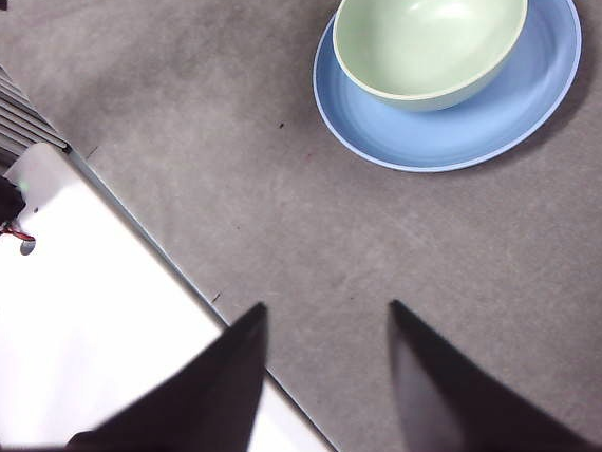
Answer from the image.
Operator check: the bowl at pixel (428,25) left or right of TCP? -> right
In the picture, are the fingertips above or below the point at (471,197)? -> below
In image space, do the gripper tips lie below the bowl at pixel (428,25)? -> yes
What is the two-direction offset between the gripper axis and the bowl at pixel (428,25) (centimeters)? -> 8.5 cm to the right, 6.6 cm up
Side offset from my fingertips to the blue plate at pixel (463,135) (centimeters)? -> 10.4 cm to the right
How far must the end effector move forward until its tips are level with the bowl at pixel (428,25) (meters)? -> about 0.318 m
